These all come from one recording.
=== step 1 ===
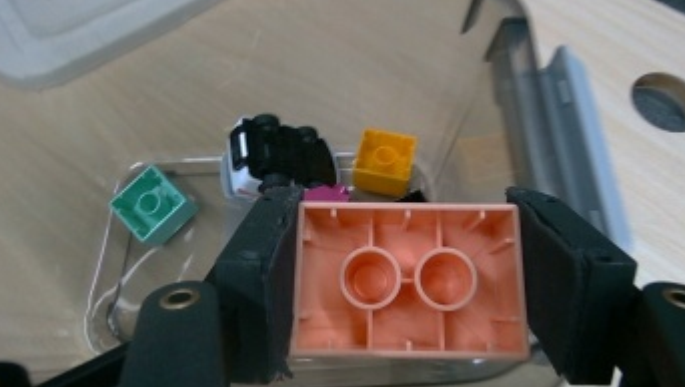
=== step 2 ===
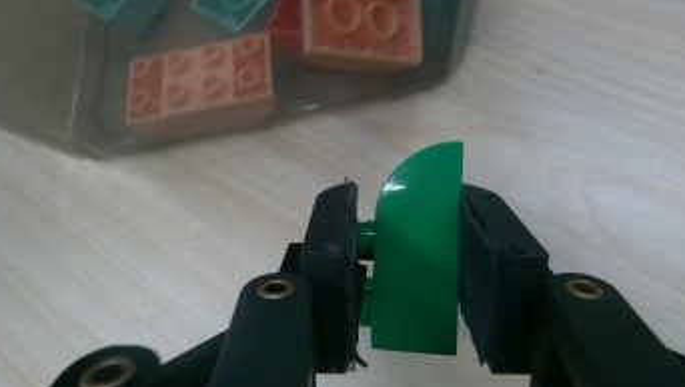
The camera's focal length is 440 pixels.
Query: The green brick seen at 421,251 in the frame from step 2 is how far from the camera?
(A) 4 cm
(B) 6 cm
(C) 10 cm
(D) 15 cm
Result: C
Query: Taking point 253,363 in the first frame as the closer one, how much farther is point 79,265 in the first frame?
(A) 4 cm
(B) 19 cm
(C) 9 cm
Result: B
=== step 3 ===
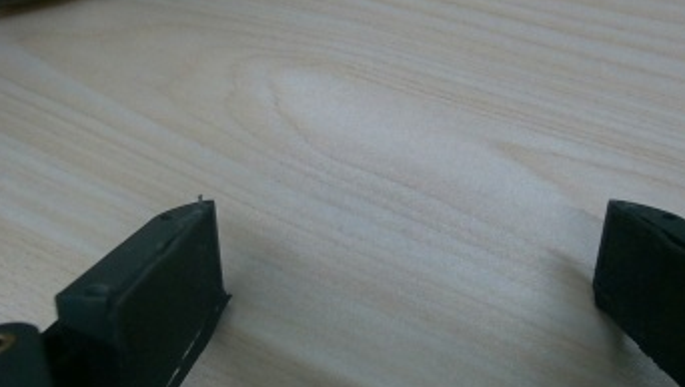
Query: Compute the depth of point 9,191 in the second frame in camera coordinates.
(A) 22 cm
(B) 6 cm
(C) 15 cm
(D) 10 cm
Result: A
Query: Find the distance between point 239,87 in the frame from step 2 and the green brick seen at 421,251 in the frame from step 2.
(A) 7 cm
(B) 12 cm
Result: B
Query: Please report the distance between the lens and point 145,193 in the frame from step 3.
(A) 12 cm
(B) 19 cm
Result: A
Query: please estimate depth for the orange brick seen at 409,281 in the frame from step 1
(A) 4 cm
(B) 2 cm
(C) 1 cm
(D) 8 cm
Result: D
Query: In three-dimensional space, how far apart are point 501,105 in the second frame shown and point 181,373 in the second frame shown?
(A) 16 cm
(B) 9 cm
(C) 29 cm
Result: A
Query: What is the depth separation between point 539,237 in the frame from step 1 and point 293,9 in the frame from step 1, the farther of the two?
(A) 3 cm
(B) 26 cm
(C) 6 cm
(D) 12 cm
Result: B
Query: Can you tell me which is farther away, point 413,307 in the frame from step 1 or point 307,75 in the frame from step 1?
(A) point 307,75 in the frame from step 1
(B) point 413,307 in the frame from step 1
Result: A
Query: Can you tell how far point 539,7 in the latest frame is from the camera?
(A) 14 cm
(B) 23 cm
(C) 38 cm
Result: A
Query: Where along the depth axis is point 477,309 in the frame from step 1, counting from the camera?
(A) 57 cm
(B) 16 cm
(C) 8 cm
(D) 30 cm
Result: C
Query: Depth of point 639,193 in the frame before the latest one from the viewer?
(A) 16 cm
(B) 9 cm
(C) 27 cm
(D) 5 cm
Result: A
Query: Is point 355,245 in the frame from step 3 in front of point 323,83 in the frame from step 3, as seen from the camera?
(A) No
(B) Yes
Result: B
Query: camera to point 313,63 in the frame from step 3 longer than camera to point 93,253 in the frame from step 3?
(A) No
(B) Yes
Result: B
